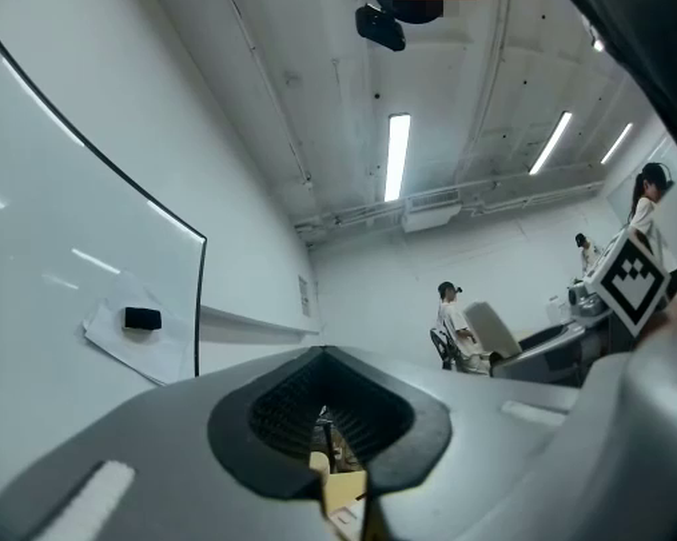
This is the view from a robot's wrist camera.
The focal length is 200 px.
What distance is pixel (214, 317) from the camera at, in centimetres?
112.5 cm.
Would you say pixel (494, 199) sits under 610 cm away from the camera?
Yes.
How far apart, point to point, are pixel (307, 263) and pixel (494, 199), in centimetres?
389.8 cm.
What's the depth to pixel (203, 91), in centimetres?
104.7 cm.
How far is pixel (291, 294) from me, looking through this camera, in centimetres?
226.5 cm.
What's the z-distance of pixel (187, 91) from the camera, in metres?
0.852 m.
